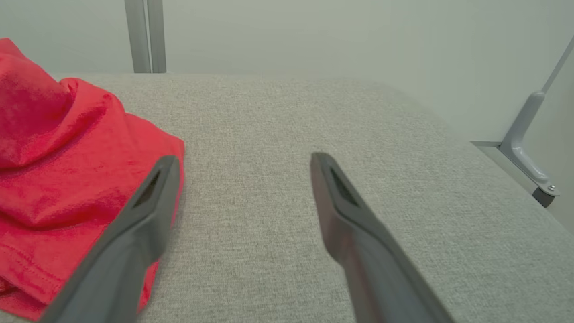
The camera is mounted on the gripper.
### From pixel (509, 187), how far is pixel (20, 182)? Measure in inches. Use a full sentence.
From pixel (509, 187) to pixel (20, 182) it is 16.3in.

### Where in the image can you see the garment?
(25, 166)

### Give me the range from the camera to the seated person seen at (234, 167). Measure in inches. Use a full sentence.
I don't see a seated person.

